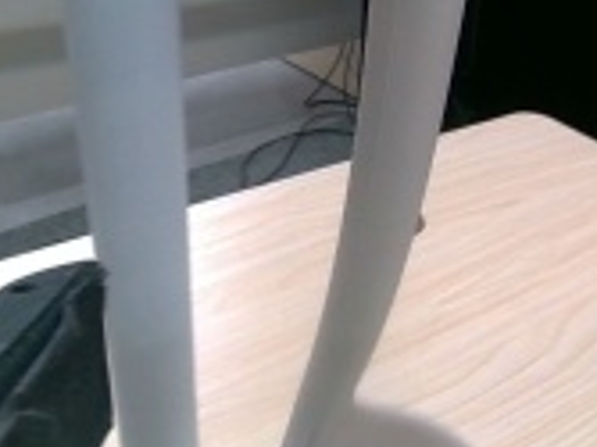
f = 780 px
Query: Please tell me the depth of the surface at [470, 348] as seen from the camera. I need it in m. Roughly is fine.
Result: 0.45
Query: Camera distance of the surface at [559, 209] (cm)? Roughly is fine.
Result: 59
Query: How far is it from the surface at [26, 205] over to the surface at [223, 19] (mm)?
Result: 583
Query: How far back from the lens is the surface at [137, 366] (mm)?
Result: 165
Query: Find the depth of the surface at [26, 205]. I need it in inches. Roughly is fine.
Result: 66
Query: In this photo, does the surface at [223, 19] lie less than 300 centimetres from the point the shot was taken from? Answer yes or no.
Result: Yes.
